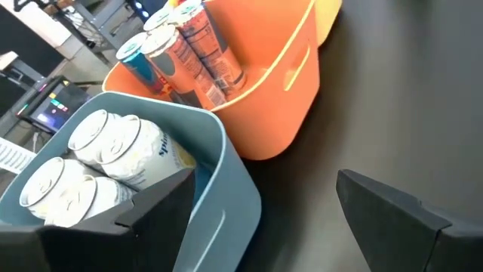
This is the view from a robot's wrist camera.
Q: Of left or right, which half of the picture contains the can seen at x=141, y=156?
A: Left.
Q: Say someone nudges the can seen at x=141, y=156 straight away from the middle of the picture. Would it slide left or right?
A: Left.
